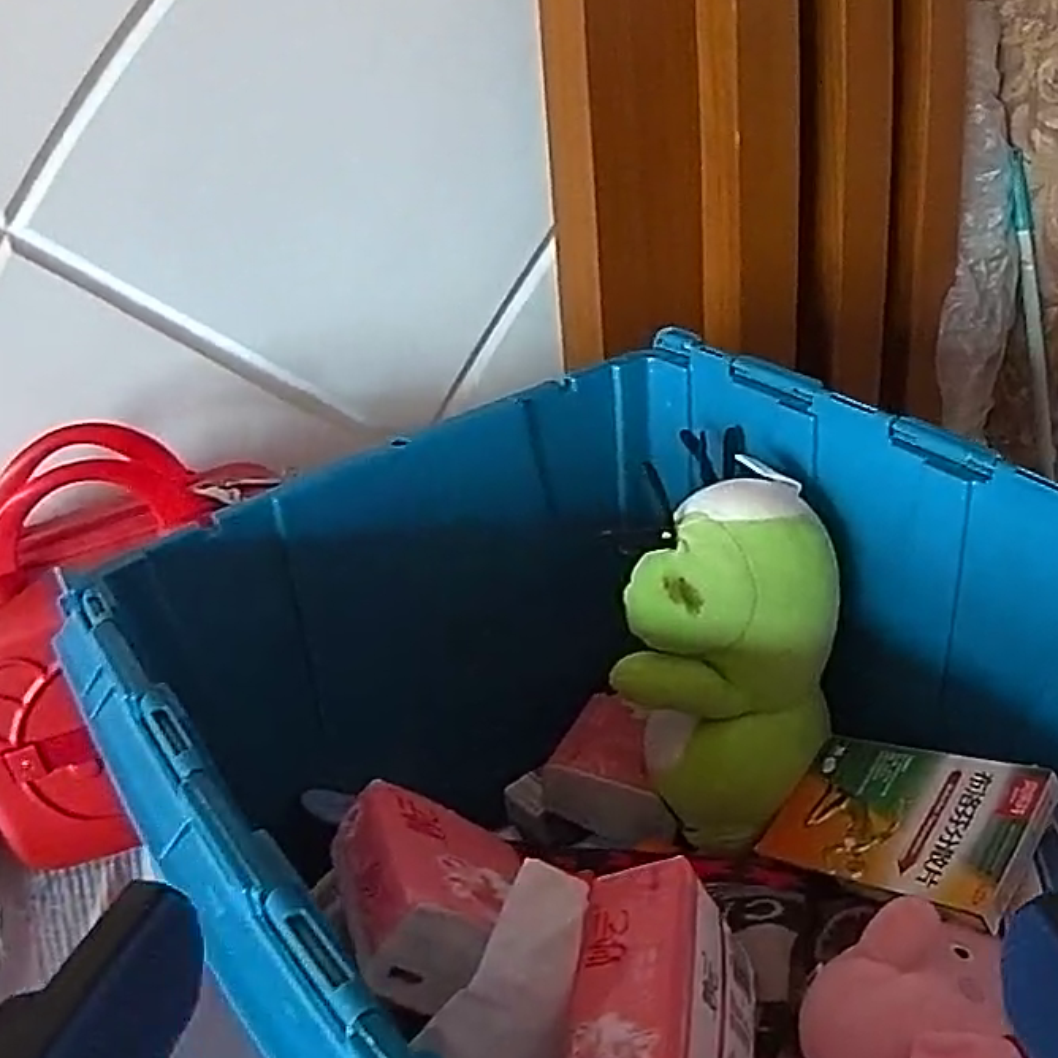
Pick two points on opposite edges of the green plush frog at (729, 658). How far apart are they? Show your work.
Actual size ≈ 10.1 cm
Edges: (636, 652), (824, 666)
Apparent size = √((824 − 636)² + (666 − 652)²) = 189 px
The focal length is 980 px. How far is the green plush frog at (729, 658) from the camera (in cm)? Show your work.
Depth = focal length × actual size ÷ apparent size = 980 × 10.1 ÷ 189 = 52.4 cm
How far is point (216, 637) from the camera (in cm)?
48.5
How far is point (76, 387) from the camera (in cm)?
63.4
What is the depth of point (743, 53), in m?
0.694
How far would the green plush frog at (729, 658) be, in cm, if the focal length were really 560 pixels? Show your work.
Depth = focal length × actual size ÷ apparent size = 560 × 10.1 ÷ 189 = 29.9 cm
